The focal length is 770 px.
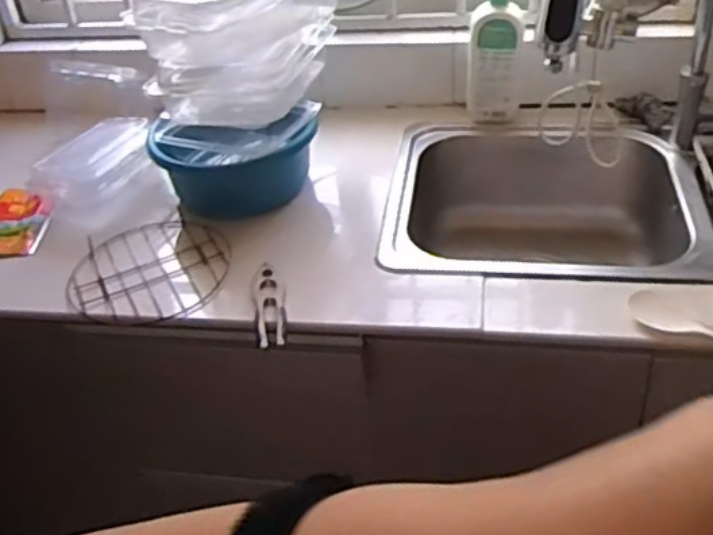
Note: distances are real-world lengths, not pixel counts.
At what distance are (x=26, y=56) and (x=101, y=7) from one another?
239 mm

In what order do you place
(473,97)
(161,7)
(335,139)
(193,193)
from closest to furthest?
(161,7)
(193,193)
(473,97)
(335,139)

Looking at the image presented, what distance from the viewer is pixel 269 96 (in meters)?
1.193

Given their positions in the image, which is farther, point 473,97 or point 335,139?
point 335,139

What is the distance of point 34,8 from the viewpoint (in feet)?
5.325

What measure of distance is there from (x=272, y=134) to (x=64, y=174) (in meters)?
0.361

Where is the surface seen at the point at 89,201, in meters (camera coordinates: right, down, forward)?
(-0.431, -0.107, 1.234)

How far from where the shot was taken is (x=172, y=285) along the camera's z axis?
43.64 inches

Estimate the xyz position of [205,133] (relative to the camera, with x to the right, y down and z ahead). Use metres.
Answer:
(-0.260, -0.233, 1.308)

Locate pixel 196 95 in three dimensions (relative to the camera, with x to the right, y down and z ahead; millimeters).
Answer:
(-253, -273, 1191)

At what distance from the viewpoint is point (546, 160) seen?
136.9cm

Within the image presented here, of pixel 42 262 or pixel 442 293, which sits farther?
pixel 442 293

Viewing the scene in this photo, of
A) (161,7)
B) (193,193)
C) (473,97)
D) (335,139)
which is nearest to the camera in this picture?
(161,7)

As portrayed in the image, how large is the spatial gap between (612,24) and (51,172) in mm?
900

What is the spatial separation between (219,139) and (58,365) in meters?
0.446

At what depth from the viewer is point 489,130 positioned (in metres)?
1.380

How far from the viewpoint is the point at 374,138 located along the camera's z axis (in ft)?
5.530

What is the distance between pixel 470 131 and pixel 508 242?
0.213 meters

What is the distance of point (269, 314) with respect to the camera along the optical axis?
3.363 ft

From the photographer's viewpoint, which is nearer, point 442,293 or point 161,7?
point 161,7

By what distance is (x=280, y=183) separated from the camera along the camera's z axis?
119.5 centimetres

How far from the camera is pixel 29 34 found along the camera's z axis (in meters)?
1.624

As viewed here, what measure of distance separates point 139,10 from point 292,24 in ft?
0.740
